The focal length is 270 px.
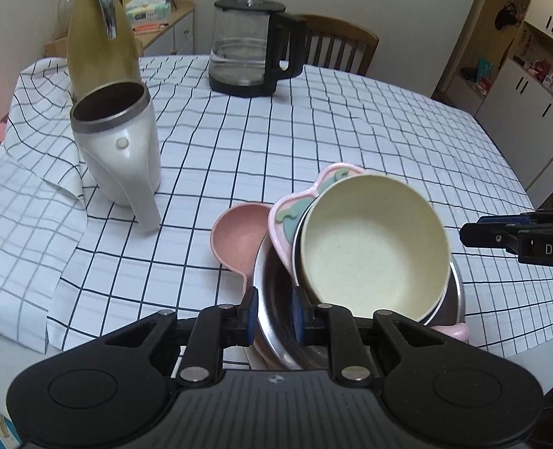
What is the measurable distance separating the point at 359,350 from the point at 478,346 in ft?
1.119

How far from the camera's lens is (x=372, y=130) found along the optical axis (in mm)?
487

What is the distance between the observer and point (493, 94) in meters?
1.806

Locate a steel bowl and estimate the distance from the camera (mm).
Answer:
(269, 302), 198 mm

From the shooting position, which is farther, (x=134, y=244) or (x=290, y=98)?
(x=290, y=98)

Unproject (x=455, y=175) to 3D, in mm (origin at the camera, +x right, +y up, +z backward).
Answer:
(360, 99, -459)

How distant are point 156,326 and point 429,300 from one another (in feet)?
0.569

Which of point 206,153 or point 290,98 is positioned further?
point 290,98

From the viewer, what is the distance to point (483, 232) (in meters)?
0.199

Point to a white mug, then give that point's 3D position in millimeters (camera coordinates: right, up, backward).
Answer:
(121, 148), at (-142, 70, -216)

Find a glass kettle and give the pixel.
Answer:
(249, 45)

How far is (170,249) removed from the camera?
0.956ft

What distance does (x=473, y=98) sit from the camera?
6.977ft

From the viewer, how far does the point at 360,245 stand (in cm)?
21.6

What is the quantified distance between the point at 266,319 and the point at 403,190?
14.2 cm

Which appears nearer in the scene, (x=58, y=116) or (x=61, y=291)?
(x=61, y=291)

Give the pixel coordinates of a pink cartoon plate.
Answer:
(297, 210)

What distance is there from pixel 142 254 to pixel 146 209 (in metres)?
0.057

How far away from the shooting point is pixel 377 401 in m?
0.048

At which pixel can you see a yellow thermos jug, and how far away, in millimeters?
(99, 45), 310 millimeters

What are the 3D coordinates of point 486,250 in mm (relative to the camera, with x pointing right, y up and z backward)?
(352, -43, -361)

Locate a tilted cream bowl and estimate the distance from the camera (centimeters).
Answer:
(374, 243), 21.6 centimeters

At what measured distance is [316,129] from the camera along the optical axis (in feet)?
1.495
